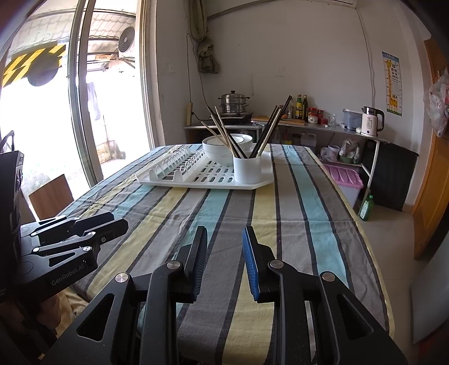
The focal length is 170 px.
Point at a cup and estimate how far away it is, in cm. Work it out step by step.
Position in the image: (247, 169)
Endpoints: (234, 171), (261, 170)
Span in the image = √((261 - 234)² + (171 - 170)²) = 27 px
Actual span ≈ 6.4 cm
Depth = focal length · actual span / span in the image = 170 · 6.4 / 27 = 40.3 cm
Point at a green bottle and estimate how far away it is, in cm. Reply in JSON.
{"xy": [368, 203], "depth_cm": 109.2}
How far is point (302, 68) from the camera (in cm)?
127.3
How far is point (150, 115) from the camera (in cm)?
127.9
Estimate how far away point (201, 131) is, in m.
1.68
